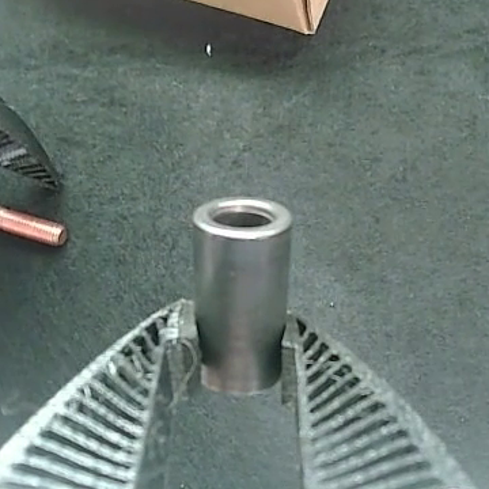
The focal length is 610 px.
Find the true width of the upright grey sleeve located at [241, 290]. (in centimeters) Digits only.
1.8

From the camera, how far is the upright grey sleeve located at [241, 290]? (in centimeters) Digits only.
11.7

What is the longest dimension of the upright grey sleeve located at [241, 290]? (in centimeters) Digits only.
4.0

